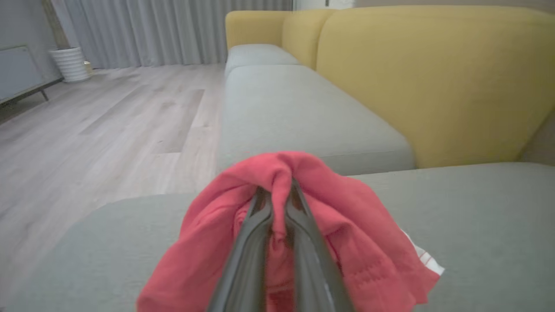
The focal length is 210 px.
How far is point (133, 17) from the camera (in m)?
2.75
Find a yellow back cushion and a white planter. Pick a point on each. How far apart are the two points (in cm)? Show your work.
Yellow back cushion: at (445, 66), depth ≈ 52.6 cm
White planter: at (68, 57), depth ≈ 224.1 cm
Offset in the image plane ≈ 294.2 cm
Depth offset = 224.1 - 52.6 = 171.5 cm
Straight-line distance = √(offset in the image plane² + depth offset²) = √(294.2² + 171.5²) = 340.5 cm
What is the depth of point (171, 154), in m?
1.14
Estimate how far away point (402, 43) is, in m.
0.67
